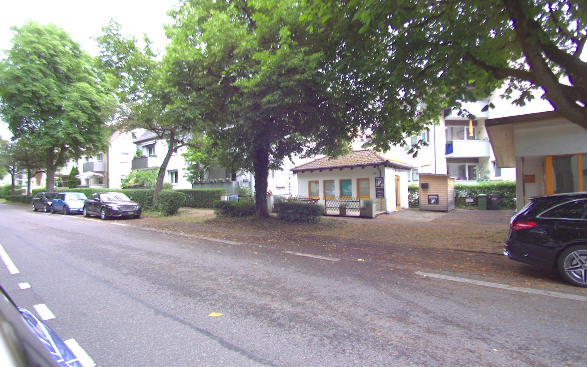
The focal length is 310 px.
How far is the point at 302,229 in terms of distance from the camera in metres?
10.8

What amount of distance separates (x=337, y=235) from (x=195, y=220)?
26.4 feet

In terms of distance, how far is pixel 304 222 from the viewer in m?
11.4

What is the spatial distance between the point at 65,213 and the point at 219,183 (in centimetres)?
969

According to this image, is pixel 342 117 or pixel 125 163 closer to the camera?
pixel 342 117

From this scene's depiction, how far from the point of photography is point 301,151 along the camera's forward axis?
15618 mm

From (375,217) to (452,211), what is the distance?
240 inches

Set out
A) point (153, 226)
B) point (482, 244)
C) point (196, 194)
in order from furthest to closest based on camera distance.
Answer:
point (196, 194)
point (153, 226)
point (482, 244)

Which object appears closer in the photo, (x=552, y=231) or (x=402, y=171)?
(x=552, y=231)

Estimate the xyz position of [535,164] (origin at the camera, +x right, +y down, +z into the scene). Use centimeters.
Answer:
(1009, -71, 1249)

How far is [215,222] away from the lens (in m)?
13.5

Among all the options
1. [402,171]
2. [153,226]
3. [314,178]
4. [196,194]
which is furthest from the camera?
[196,194]

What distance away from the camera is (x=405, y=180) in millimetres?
19954

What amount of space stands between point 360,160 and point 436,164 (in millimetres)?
7530

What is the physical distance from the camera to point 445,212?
57.3 ft

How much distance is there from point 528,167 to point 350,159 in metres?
9.08

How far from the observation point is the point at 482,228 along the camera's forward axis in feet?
34.7

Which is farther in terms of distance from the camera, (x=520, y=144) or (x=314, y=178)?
(x=314, y=178)

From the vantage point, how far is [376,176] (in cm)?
1741

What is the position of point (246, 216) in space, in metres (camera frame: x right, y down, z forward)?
(-1.88, 1.44, 13.48)

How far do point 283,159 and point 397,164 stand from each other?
683cm

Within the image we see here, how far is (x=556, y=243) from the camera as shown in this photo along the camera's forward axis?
4.72 meters

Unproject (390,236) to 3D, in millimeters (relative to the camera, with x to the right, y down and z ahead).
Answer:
(3171, 1648, 9542)
